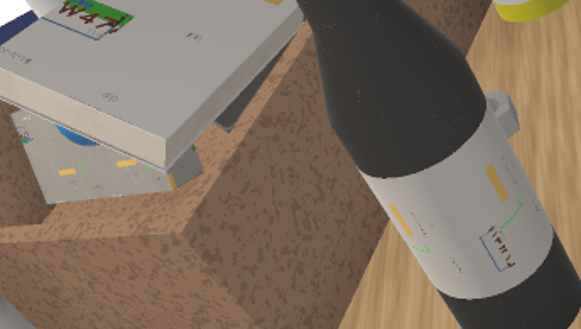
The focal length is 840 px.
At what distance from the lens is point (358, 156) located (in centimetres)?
33.6

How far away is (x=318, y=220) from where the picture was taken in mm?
456

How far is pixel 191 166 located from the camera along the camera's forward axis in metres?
0.663

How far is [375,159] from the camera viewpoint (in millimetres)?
331

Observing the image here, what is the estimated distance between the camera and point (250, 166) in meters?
0.418

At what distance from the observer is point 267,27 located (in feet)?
1.742

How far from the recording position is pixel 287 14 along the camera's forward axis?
0.546 meters

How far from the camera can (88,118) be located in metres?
0.462

